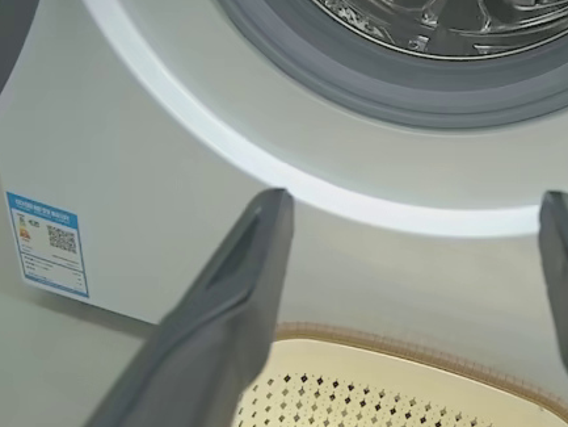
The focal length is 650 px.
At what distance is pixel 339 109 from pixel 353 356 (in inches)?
7.55

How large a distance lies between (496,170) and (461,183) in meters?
0.028

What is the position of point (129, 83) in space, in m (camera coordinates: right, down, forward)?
(-0.105, -0.090, 0.463)

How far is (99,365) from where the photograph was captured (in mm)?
633

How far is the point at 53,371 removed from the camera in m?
0.630

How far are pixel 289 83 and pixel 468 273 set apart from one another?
0.189 m

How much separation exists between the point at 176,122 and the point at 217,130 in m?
0.028

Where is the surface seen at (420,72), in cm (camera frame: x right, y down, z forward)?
(8.9, -9.3, 41.8)

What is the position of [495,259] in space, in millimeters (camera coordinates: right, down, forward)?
(149, 34, 454)

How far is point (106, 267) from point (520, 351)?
0.352 m

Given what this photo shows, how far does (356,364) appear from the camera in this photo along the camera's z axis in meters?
0.516

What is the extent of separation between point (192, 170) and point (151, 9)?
0.119m

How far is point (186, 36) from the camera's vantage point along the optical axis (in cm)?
44.4

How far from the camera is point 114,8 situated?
0.443 meters

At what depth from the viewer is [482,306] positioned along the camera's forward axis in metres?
0.488

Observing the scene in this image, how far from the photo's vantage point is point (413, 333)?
529 mm

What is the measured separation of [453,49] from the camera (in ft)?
1.356

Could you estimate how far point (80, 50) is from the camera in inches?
18.10
